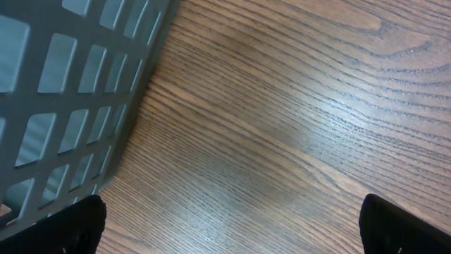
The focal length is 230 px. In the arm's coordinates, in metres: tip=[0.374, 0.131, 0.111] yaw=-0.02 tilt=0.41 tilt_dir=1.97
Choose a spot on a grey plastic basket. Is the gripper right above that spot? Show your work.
Grey plastic basket: at (80, 45)
Going straight down, the gripper lands at: (248, 154)
Error right in the image ~ -0.071 m
Error up in the image ~ 0.072 m
Image right, in the arm's axes = (cos(yaw), sin(yaw)) = (cos(-0.02), sin(-0.02)) = (1.000, -0.020)
Image up, in the arm's axes = (-sin(yaw), cos(yaw)) = (0.020, 1.000)
Move = error right * image right + error up * image up = -0.071 * (1.000, -0.020) + 0.072 * (0.020, 1.000) = (-0.070, 0.073) m
Goal = tip + move = (0.374, 0.131) + (-0.070, 0.073) = (0.304, 0.204) m
Distance to move = sqrt((-0.070)**2 + 0.073**2) = 0.101 m
Lined up (within 0.02 m)? 0.101 >= 0.02, so no
